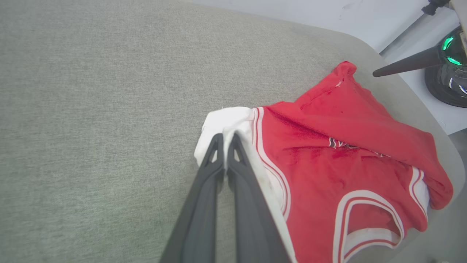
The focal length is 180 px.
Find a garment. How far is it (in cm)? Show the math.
Position in the image: (352, 166)
Edges: (318, 84), (383, 245)
Size in pixels = sqrt((383 - 318)**2 + (245 - 84)**2) = 174 px
Actual size ~ 22.8 cm
Depth = focal length * actual size / size in pixels = 180 * 22.8 / 174 = 23.6 cm
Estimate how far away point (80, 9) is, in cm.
24.1
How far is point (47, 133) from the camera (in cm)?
14.5
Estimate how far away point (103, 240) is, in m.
0.126
